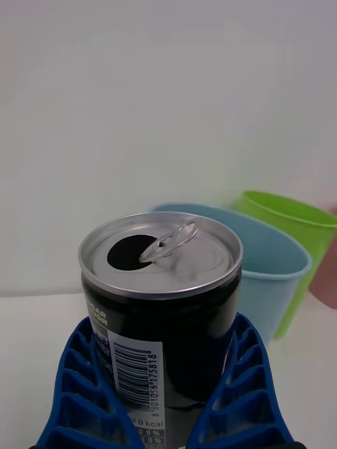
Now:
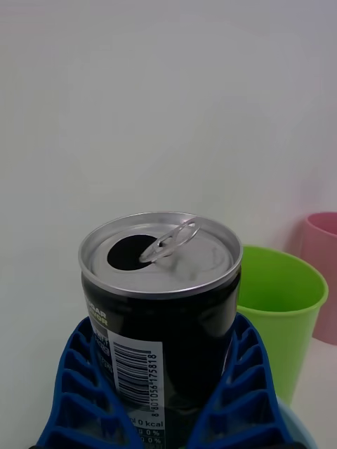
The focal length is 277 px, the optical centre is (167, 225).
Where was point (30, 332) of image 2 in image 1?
[125, 202]
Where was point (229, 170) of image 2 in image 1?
[287, 136]
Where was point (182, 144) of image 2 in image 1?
[257, 105]
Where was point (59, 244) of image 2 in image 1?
[161, 147]
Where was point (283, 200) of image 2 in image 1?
[325, 180]
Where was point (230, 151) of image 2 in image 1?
[291, 122]
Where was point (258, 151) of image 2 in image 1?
[313, 129]
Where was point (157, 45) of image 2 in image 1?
[259, 30]
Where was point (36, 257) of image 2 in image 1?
[145, 150]
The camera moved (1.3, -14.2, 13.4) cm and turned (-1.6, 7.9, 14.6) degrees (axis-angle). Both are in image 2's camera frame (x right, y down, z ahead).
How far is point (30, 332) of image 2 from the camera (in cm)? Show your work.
In image 1: (125, 202)
Lens distortion: small
Without the rotation = (125, 202) rotated by (1.6, -7.9, -14.6) degrees = (79, 210)
Parallax in y = 210 - 332 = -122 px
Pixels from centre = 210 - 225 = -15 px
Depth = (focal length * move down - pixels from centre * move ahead) / parallax = (277 * (-14.2) - (-15) * 13.4) / (-122) = (-3933.4 - (-201)) / (-122) = -3732.4 / (-122) = 30.6 cm
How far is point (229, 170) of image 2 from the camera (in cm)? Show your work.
In image 1: (287, 136)
Lens distortion: small
Without the rotation = (287, 136) rotated by (1.6, -7.9, -14.6) degrees = (219, 110)
Parallax in y = 110 - 170 = -60 px
Pixels from centre = 110 - 225 = -115 px
Depth = (focal length * move down - pixels from centre * move ahead) / parallax = (277 * (-14.2) - (-115) * 13.4) / (-60) = (-3933.4 - (-1541)) / (-60) = -2392.4 / (-60) = 39.9 cm
